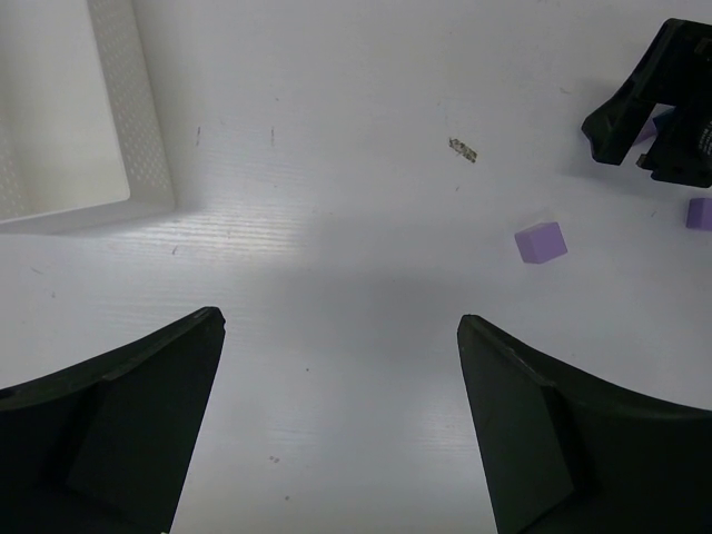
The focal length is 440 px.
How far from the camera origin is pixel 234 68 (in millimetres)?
380

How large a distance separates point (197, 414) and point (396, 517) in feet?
1.194

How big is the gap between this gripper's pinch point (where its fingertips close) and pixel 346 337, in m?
0.260

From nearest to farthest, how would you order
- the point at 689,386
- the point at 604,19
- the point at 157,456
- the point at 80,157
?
the point at 157,456, the point at 80,157, the point at 604,19, the point at 689,386

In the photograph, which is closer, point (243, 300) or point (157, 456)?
point (157, 456)

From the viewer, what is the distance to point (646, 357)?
440 mm

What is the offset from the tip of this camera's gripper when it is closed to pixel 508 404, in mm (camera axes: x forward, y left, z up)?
(-49, -41, -14)

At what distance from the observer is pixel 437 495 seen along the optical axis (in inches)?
16.74

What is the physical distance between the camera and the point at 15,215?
0.353 metres

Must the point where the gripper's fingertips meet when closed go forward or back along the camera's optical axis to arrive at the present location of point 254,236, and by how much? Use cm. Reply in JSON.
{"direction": "forward", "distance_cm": 24.1}

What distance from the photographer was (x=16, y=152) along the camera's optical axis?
36.4 centimetres

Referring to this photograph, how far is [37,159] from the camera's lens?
36.7cm

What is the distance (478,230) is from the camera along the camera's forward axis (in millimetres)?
413

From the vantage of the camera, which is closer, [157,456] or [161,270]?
[157,456]

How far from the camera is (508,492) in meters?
0.100

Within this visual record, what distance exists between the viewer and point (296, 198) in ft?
1.288

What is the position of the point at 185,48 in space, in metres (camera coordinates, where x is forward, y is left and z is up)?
(0.375, 0.148, 0.193)

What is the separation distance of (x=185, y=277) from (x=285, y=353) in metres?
0.112

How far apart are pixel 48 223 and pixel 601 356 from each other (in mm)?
501

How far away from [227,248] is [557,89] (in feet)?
1.126

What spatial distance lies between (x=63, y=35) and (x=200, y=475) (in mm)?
401

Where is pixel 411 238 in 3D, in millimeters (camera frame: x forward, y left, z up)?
(406, -51, 30)

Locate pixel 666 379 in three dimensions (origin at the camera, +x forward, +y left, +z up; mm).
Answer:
(444, -320, -112)

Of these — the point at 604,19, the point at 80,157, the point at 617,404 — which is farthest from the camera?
the point at 604,19

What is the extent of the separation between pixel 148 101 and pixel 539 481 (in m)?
0.391

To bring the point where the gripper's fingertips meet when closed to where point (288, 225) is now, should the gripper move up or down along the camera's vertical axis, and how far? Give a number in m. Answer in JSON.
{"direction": "up", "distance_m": 0.058}

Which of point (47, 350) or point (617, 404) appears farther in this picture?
point (47, 350)
